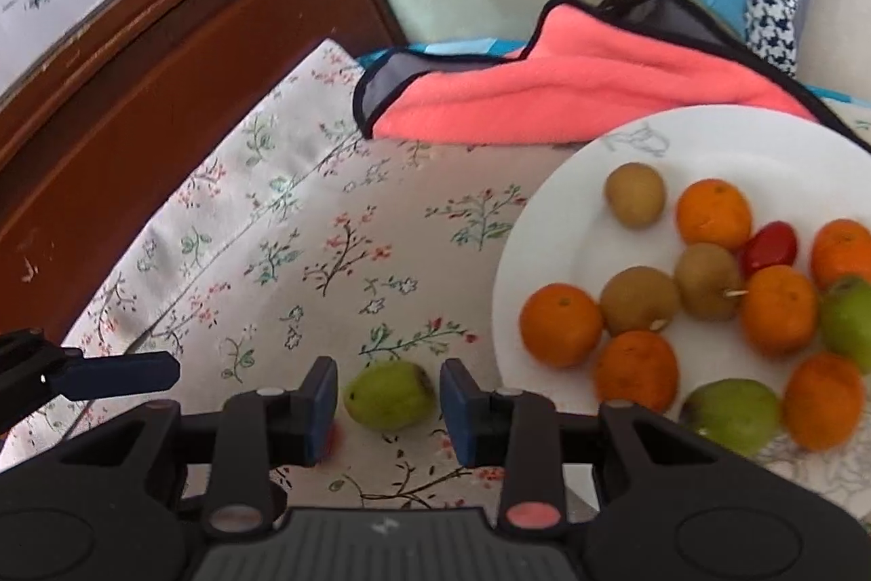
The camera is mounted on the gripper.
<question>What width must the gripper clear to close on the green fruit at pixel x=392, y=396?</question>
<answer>3.5 centimeters</answer>
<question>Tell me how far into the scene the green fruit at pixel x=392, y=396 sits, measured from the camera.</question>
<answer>18.8 centimeters</answer>
